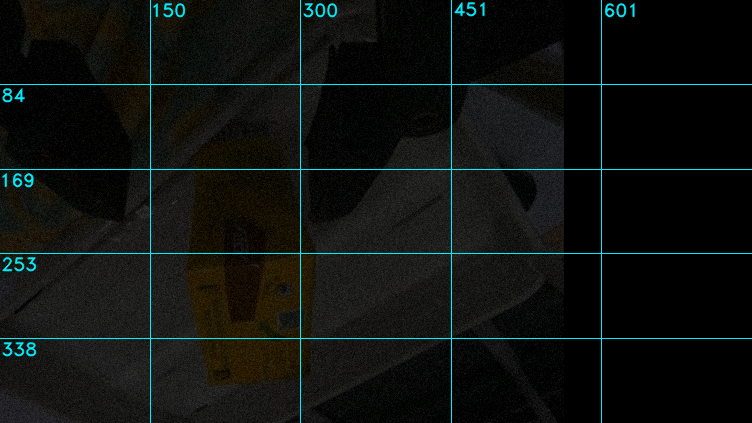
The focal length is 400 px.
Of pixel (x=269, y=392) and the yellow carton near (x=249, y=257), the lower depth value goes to the yellow carton near (x=249, y=257).
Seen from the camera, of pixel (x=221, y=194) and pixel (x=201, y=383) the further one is pixel (x=201, y=383).
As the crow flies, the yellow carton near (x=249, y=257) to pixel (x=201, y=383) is 24.4 centimeters.
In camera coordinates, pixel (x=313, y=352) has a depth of 30.9 centimeters.
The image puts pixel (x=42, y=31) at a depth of 16.2 centimeters.
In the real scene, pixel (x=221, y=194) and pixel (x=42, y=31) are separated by 10.7 centimeters, point to point.
